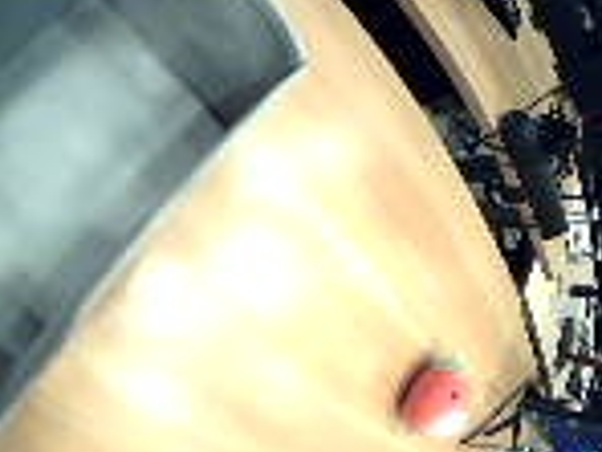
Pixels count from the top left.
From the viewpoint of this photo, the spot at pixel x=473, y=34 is 0.44 metres away.
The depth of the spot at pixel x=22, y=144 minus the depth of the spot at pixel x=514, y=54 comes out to -0.33 metres.
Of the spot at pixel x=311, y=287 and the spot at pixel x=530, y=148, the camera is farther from the spot at pixel x=530, y=148.
